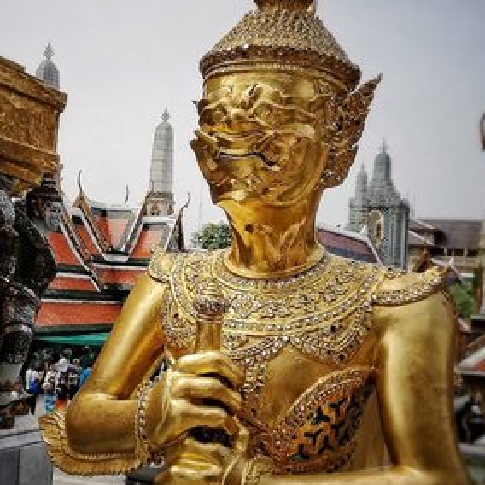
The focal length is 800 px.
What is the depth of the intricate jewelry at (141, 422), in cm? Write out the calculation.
Edge pixels: (144, 382), (142, 465)
Physical size ≈ 11.8 cm
Apparent size = √((144 - 142)² + (465 - 382)²) = 83 px
Depth = focal length · physical size / apparent size = 800 · 11.8 / 83 = 113.7 cm
